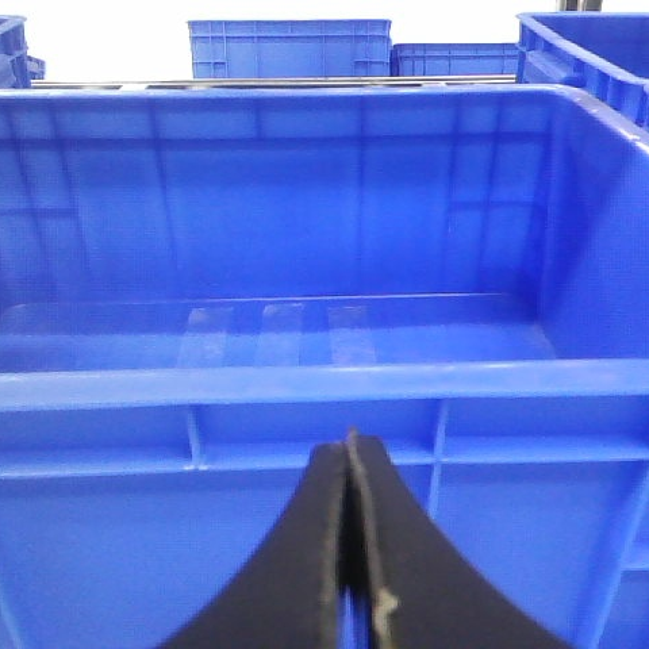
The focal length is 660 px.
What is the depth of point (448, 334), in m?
0.46
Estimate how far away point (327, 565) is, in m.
0.08
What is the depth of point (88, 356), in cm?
43.6
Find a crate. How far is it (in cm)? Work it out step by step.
Location: (229, 47)
Opposite edges: (192, 49), (390, 49)
Size in the image = 390 - 192 = 198 px
Physical size ≈ 32.2 cm
Distance = focal length · physical size / size in the image = 660 · 32.2 / 198 = 107.3 cm
